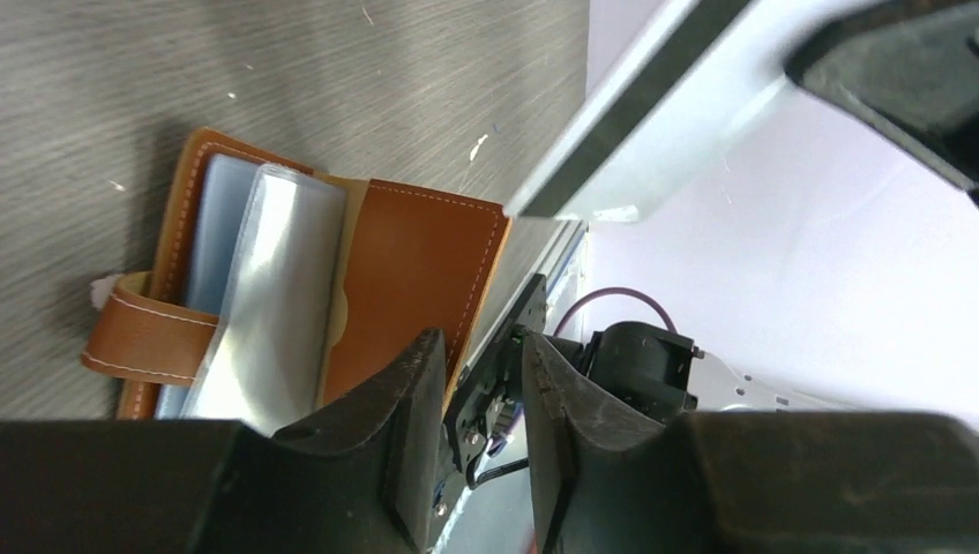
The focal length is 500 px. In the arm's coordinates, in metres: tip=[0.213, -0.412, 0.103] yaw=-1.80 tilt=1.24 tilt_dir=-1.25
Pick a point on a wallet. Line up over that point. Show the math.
Wallet: pixel (423, 237)
Where the gripper would land: (377, 320)
Error right in the picture ≈ 0.011 m
Error up in the picture ≈ 0.026 m
Picture right, in the arm's axes = (cos(yaw), sin(yaw)) = (cos(-1.80), sin(-1.80)) = (-0.227, -0.974)
Picture up, in the arm's axes = (-sin(yaw), cos(yaw)) = (0.974, -0.227)
Move = error right × picture right + error up × picture up = 0.011 × (-0.227, -0.974) + 0.026 × (0.974, -0.227) = (0.023, -0.017) m
Target = tip + move = (0.213, -0.412) + (0.023, -0.017) = (0.236, -0.429) m
Length of the move = √(0.023² + (-0.017)²) = 0.029 m
Lined up to begin with (within 0.02 m)? 0.029 ≥ 0.02, so no
